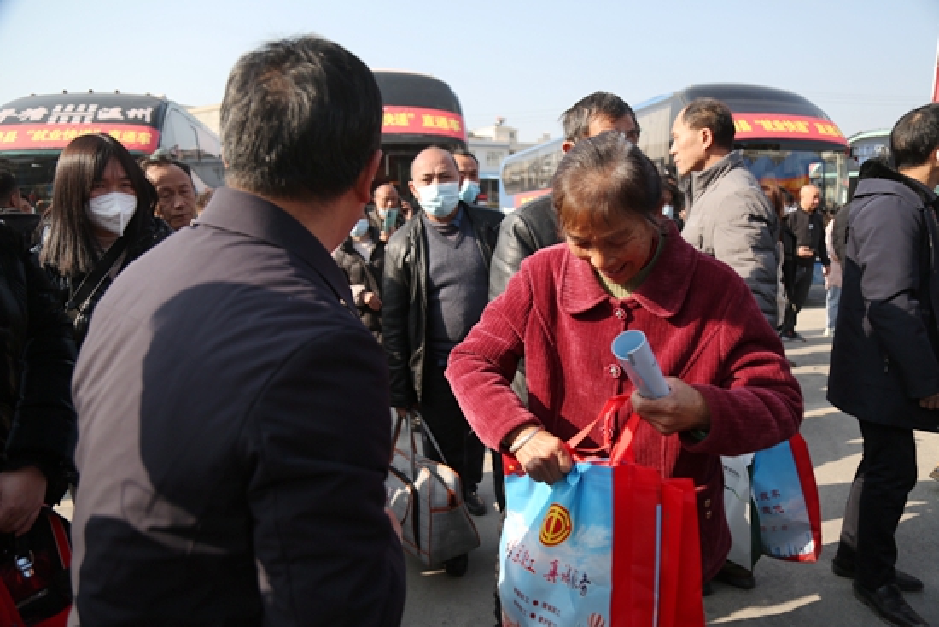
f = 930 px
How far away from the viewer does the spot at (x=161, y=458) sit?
The depth is 1743 millimetres.
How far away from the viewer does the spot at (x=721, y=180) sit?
The depth is 3562 millimetres.
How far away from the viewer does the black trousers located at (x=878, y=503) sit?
The depth is 3320 millimetres.
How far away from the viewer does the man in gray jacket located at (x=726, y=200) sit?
The depth is 3468 millimetres.
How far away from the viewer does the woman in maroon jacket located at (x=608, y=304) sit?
The depth is 2403 millimetres.
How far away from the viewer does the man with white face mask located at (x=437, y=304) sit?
The depth is 4008 millimetres.
